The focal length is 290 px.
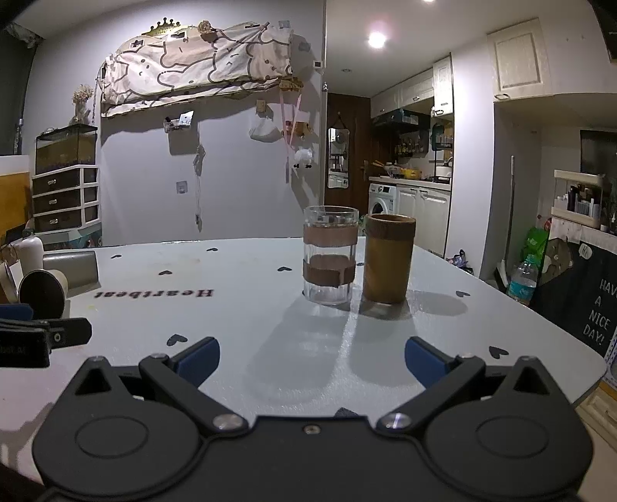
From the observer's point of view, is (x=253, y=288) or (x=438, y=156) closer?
(x=253, y=288)

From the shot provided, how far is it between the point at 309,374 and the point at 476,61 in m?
2.073

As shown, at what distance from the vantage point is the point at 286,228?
137.3cm

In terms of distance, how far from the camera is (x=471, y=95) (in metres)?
1.447

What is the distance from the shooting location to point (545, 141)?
1371 mm

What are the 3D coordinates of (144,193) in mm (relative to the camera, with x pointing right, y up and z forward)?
(-824, 360, 1175)

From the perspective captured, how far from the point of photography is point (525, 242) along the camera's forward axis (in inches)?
61.75

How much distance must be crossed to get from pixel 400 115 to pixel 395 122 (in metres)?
0.154

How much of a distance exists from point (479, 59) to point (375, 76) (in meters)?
1.324

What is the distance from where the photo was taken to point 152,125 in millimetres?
1075

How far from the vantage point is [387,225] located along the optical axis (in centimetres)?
37.4

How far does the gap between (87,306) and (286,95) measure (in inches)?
47.21

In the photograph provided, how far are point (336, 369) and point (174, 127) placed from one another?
1.287m

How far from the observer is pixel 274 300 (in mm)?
412

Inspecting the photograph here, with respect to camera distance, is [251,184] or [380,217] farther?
[251,184]

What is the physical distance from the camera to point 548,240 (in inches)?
45.72

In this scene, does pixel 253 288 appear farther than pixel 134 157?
No

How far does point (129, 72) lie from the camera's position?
3.026ft

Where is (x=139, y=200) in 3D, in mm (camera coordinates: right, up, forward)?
(-850, 326, 1180)

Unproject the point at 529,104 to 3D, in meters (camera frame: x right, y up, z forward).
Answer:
(1.199, 0.914, 1.063)

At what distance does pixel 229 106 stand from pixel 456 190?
1567mm

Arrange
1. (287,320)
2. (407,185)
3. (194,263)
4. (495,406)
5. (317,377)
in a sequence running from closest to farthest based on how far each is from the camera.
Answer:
(495,406) < (317,377) < (287,320) < (194,263) < (407,185)

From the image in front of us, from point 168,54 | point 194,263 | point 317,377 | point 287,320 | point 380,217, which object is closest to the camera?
point 317,377
